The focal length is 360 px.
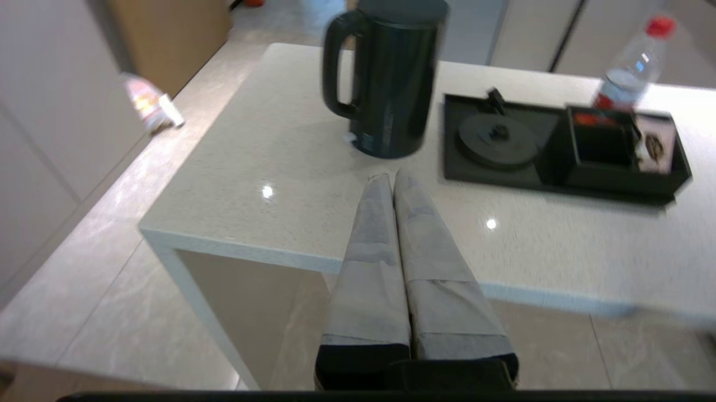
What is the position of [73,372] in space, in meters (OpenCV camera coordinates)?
(-0.946, 0.540, 1.192)

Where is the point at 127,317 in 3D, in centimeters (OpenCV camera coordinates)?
(-84.0, 39.5, 130.8)

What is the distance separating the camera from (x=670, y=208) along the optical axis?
57.5 cm

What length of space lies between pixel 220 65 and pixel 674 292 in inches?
102.71

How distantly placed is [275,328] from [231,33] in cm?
242.3

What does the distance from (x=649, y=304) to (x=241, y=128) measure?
674mm

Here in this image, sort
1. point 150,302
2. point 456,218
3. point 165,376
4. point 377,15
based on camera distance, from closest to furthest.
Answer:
point 377,15 < point 456,218 < point 165,376 < point 150,302

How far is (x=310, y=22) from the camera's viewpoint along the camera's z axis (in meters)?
2.905

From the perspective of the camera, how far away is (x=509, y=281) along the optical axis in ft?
1.561

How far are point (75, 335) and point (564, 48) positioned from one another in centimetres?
253.4

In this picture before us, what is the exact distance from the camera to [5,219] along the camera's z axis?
130.4 centimetres

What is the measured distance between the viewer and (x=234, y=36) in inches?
106.15

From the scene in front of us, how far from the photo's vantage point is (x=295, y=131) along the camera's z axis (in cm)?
66.0

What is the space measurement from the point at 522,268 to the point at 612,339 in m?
1.094

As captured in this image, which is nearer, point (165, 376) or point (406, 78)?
point (406, 78)

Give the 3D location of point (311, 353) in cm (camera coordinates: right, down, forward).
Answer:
(-16.2, 49.3, 123.2)

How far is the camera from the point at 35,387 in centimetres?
116.7

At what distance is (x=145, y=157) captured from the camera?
184.5 centimetres

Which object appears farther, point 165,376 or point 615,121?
point 165,376

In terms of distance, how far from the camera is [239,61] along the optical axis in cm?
246.6

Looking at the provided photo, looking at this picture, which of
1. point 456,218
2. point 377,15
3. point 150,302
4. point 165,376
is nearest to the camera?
point 377,15

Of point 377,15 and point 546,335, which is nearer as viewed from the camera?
point 377,15

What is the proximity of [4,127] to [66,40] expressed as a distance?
0.406 metres
